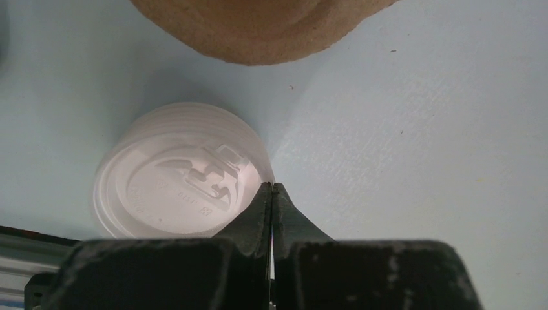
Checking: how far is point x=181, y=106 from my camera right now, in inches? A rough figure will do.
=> 6 in.
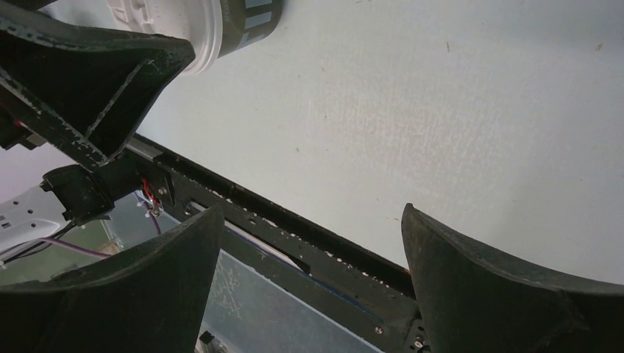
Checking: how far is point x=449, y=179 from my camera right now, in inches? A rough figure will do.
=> 10 in.
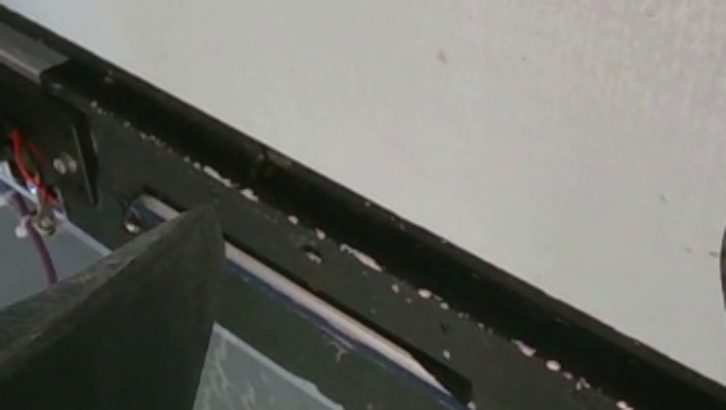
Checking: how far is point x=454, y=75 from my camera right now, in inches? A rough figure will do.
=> 13 in.
